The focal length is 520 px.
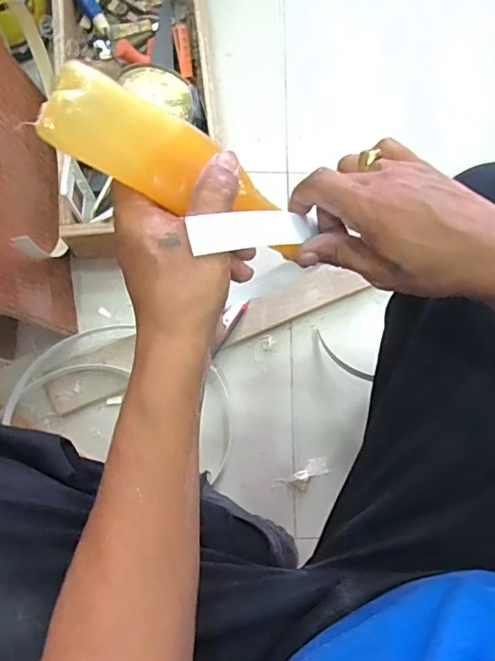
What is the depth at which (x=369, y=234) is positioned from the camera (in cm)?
31.8

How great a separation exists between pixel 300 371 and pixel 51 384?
385 mm

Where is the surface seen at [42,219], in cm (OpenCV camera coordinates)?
(-30.5, -16.6, 76.7)

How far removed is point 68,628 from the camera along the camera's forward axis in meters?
0.275

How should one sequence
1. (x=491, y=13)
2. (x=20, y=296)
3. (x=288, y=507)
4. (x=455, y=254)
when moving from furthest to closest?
(x=491, y=13) > (x=288, y=507) > (x=20, y=296) > (x=455, y=254)

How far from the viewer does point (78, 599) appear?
0.917 ft

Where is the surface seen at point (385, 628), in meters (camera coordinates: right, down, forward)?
(0.082, 0.176, 0.305)

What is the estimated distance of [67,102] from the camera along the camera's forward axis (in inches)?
11.27

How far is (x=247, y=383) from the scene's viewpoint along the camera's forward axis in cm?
80.4

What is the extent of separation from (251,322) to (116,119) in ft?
1.760

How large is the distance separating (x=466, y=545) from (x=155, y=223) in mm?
333

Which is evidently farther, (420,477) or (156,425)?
(420,477)

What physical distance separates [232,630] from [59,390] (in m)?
0.517

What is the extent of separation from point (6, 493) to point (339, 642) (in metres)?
0.243

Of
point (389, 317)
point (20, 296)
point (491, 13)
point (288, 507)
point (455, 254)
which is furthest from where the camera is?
point (491, 13)

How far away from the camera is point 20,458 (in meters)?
0.396

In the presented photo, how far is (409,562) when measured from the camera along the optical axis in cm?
41.4

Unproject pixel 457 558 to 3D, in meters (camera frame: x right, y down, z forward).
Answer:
(0.163, 0.178, 0.401)

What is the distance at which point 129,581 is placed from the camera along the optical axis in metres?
0.280

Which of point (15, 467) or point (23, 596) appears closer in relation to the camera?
point (23, 596)

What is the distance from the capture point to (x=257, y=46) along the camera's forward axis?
94.0cm

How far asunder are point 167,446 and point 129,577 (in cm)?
7.2

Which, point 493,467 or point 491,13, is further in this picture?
point 491,13
